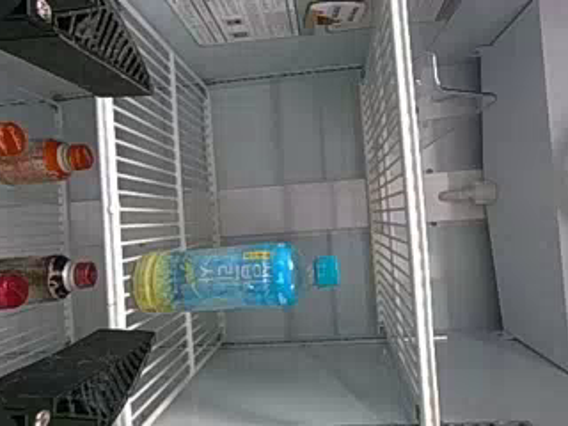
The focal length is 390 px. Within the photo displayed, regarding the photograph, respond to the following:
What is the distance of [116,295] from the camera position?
0.368 meters

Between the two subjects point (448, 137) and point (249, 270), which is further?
point (448, 137)

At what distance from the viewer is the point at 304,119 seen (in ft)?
2.267

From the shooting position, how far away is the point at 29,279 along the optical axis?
21.40 inches

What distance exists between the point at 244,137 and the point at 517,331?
551 millimetres

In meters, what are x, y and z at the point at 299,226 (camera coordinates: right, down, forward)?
(0.027, 0.023, 0.681)

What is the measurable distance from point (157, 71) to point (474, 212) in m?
0.538

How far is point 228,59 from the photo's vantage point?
1.955 feet

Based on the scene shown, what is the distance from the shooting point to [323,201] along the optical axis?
2.216 ft

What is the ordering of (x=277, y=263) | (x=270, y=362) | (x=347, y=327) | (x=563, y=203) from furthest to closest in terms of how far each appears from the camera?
(x=347, y=327) → (x=270, y=362) → (x=563, y=203) → (x=277, y=263)

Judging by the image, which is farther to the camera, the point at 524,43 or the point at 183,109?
the point at 183,109

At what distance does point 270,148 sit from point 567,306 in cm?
49.8

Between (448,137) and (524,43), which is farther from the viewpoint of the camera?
(448,137)

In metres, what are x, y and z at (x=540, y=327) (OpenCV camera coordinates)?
(0.350, 0.156, 0.510)

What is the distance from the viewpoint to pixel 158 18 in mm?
470

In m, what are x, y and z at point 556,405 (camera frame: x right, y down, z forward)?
(0.279, 0.198, 0.383)

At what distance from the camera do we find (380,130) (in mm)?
512

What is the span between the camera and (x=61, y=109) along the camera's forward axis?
0.725 m

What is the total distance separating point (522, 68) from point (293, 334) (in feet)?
1.811

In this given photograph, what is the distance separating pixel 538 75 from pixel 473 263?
0.317 meters

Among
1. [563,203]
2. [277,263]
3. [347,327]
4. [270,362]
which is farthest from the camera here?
[347,327]

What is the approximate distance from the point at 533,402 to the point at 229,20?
55.9 cm

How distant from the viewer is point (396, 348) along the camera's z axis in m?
0.511
